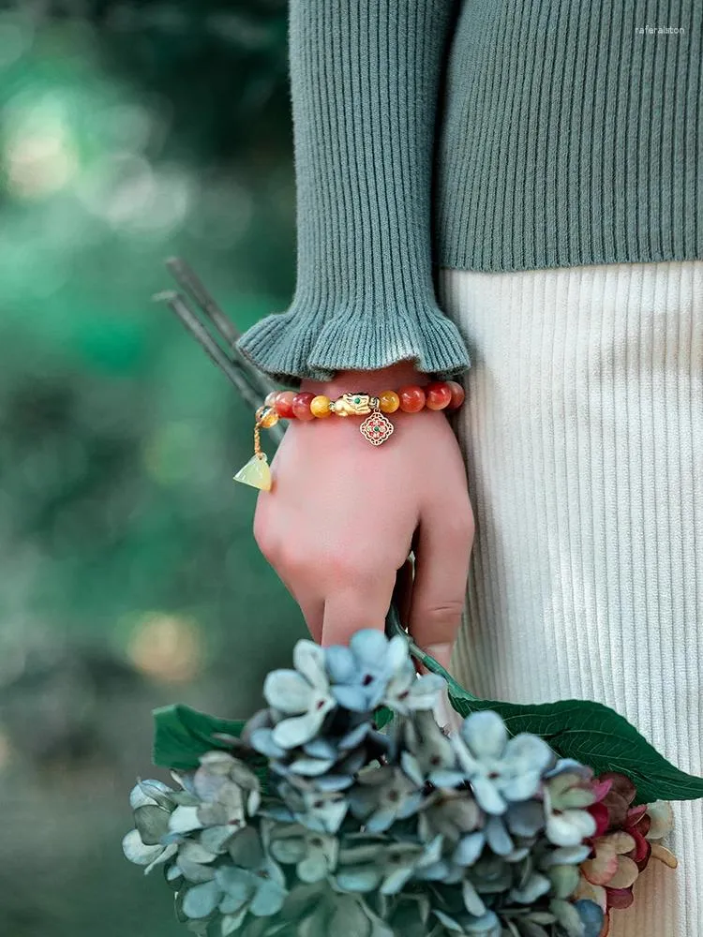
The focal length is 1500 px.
<question>Let me know the length of the beaded bracelet. (Unit: centimeters) Format: JSON</question>
<answer>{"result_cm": 8.8}</answer>
